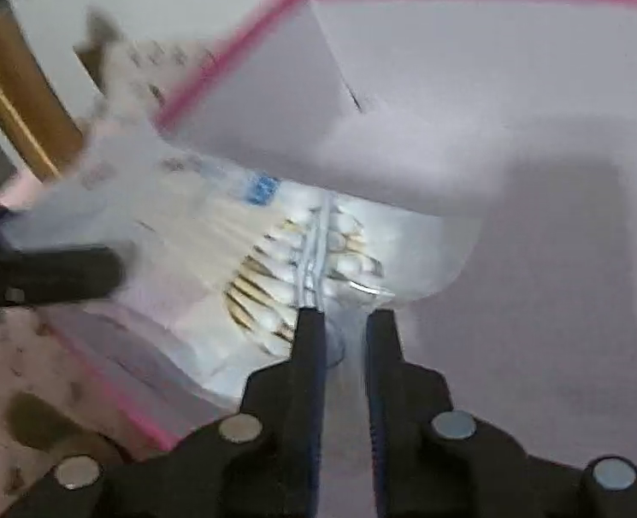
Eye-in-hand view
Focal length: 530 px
- Which one is more in the foreground, point (165,473) or point (521,62)?
- Point (165,473).
- Work out whether point (268,49) or point (104,492) is the more distant one.
- Point (268,49).
- What's the distance to point (457,314) from the camera position?
- Roughly 23.6 cm.
- What's the camera's distance to point (414,188)?
- Roughly 29.7 cm.
- Compute the depth of point (616,301) in camera coordinates.
- Roughly 20.9 cm.
- How far is point (268,49) to point (616,301)?
- Roughly 23.0 cm.
